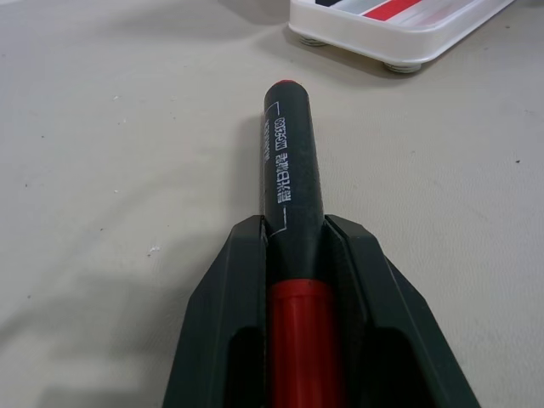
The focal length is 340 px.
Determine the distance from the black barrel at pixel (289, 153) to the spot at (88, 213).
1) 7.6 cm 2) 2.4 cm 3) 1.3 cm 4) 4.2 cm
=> 1)
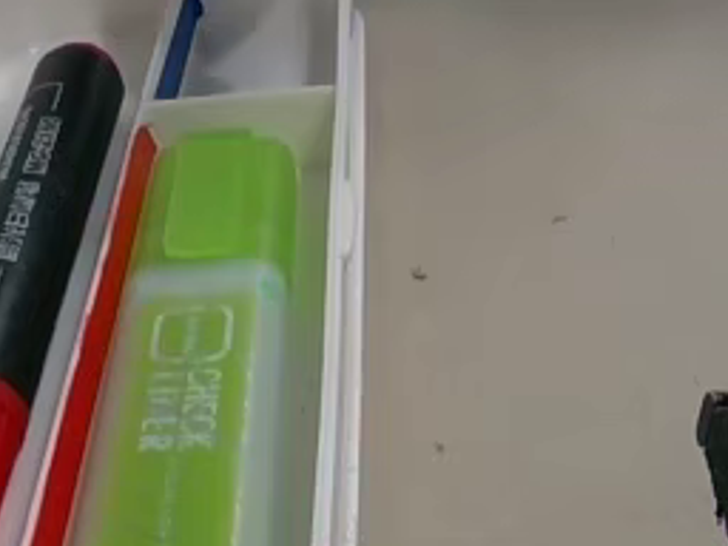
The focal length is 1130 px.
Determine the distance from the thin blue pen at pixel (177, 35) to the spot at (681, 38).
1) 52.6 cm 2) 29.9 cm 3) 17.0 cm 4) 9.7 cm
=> 4)
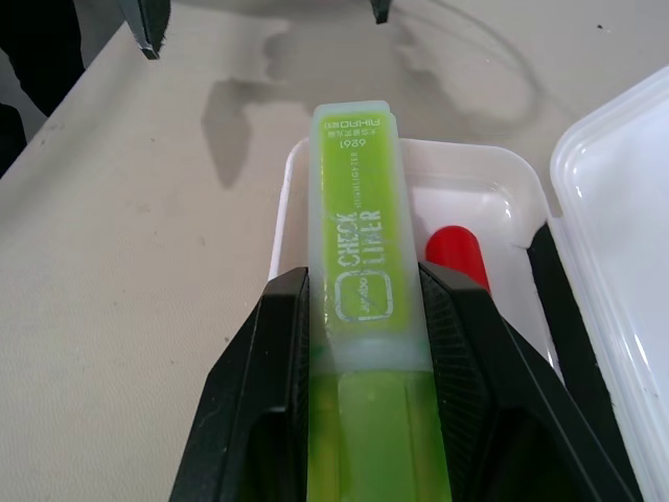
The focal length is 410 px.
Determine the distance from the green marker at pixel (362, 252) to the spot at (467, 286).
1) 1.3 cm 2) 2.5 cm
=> 2)
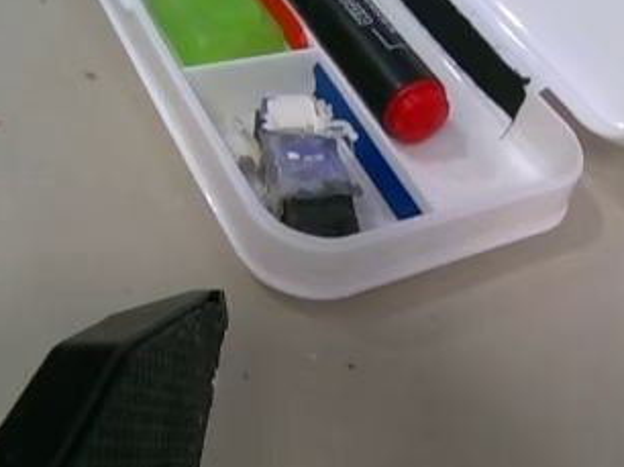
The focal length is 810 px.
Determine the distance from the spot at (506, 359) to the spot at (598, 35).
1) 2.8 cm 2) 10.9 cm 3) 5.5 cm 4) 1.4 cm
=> 2)
